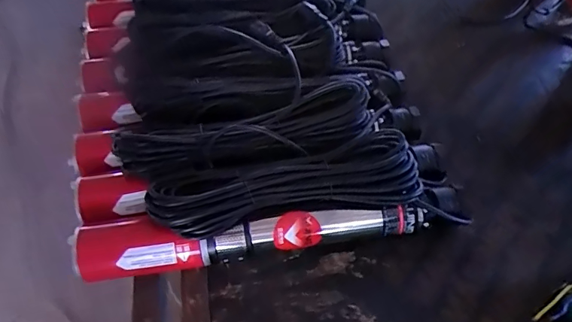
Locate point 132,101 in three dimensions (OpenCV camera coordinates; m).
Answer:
(-0.232, -0.089, 0.672)

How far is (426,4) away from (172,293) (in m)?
0.923

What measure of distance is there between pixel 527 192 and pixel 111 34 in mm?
774

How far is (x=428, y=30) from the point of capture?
1042 mm

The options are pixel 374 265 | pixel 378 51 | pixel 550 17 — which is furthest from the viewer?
pixel 550 17

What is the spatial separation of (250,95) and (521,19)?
0.626 m

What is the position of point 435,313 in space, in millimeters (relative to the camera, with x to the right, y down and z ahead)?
(198, 202, 590)

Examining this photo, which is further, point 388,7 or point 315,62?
point 388,7

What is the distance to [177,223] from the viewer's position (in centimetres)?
54.6

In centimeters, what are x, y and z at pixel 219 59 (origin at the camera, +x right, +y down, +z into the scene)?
(-10.5, -16.0, 70.4)

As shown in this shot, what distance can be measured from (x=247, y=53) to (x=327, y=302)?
0.396m

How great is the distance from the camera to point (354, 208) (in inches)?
23.85

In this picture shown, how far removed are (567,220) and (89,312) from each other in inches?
56.74

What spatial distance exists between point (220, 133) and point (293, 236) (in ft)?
0.567

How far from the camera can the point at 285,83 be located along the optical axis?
67.2cm

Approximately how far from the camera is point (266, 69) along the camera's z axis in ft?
2.262

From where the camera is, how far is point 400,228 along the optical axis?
608mm

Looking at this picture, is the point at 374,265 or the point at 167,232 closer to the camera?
the point at 167,232

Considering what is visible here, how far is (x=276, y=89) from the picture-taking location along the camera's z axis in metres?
0.667

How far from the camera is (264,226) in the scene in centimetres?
59.5

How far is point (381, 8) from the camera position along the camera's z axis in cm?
99.9

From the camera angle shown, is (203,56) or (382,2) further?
(382,2)

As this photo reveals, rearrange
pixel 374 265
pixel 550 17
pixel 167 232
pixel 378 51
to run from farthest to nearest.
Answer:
pixel 550 17
pixel 378 51
pixel 374 265
pixel 167 232
